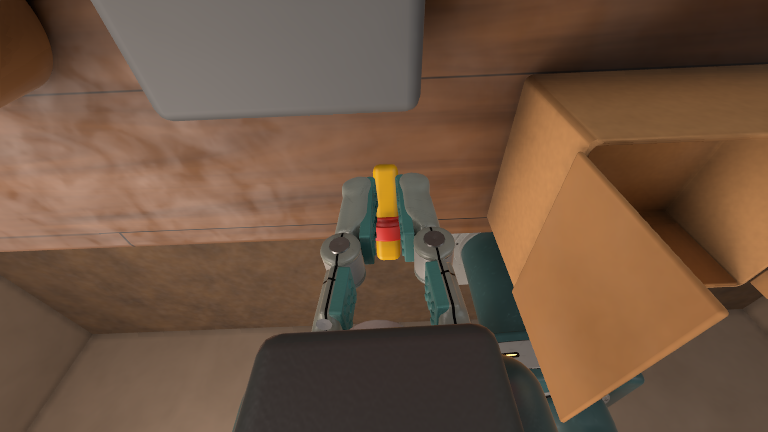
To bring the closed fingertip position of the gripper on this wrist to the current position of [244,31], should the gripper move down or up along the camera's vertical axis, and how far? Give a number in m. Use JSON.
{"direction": "up", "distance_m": 0.076}

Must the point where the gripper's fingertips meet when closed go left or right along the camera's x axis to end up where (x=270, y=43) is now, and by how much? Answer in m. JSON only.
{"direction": "left", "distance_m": 0.051}

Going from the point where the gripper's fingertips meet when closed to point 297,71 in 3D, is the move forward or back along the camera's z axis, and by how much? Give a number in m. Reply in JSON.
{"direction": "forward", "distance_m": 0.023}

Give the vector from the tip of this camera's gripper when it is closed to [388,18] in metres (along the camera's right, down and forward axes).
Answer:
(0.001, -0.080, 0.009)

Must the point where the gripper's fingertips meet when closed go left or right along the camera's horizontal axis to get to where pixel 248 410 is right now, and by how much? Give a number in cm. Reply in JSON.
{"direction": "left", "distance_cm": 1.6}

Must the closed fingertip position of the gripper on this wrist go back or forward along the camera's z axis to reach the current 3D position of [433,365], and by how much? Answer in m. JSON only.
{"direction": "back", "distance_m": 0.085}

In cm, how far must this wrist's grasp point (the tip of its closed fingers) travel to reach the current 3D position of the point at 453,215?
19.7

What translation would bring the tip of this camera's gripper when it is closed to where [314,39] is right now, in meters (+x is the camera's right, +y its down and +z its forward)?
(-0.032, -0.074, 0.014)

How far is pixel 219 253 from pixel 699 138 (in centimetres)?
169.0

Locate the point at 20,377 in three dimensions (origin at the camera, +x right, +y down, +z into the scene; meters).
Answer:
(-1.984, 0.882, 1.657)

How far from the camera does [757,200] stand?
0.23m

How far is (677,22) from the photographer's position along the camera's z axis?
0.19m

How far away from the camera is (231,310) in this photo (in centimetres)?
189.6

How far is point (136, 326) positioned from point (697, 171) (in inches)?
106.29

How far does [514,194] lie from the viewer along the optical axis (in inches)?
9.31

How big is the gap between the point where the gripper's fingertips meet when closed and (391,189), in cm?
6.0

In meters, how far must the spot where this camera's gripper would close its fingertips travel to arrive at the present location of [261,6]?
0.10

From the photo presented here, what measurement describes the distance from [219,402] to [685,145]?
2.22 metres

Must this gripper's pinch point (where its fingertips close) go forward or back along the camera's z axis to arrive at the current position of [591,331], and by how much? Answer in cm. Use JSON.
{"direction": "forward", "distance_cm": 2.6}

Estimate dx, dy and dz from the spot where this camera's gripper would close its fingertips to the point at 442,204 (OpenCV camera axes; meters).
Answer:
(0.056, -0.008, 0.174)
